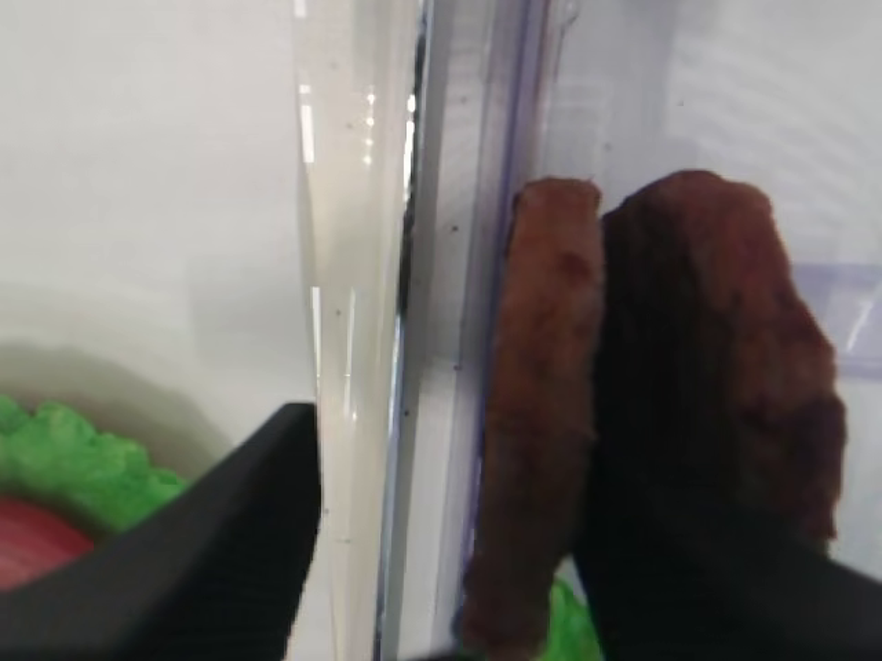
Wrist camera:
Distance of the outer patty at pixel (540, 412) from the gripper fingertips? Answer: roughly 0.031m
